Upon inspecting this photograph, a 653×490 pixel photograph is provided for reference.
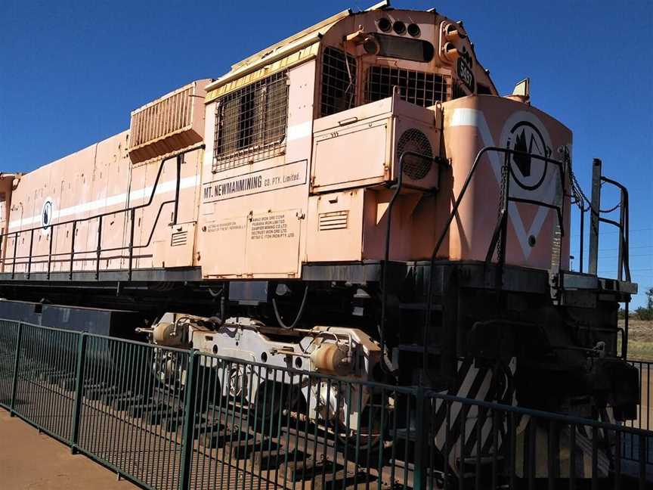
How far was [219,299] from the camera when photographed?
7555 mm

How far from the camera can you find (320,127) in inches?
232

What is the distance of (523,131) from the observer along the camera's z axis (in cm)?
590

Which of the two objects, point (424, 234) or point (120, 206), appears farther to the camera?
point (120, 206)

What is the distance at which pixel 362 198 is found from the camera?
5.38 m

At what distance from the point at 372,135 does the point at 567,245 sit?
2718 mm

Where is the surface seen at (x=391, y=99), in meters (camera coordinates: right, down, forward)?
(0.56, -1.25, 5.28)

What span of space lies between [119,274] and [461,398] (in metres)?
7.04

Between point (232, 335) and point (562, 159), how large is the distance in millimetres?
3967

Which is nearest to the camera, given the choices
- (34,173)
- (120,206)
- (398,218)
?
(398,218)

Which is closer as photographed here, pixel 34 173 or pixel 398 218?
pixel 398 218

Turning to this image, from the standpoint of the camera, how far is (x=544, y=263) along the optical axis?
20.2 ft

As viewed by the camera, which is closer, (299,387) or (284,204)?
(299,387)

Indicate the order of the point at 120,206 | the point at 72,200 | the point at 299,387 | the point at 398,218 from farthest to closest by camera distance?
the point at 72,200 → the point at 120,206 → the point at 398,218 → the point at 299,387

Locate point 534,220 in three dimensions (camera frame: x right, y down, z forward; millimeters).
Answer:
(2035, -240, 6023)

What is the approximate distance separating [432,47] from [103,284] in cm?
624

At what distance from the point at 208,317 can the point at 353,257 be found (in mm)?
3011

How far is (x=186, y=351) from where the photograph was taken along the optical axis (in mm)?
5160

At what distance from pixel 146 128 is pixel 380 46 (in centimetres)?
457

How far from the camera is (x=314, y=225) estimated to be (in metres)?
5.81

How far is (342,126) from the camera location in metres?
5.66

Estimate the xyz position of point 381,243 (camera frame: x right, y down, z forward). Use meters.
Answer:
(0.49, -0.02, 5.46)

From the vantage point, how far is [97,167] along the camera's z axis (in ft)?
37.5
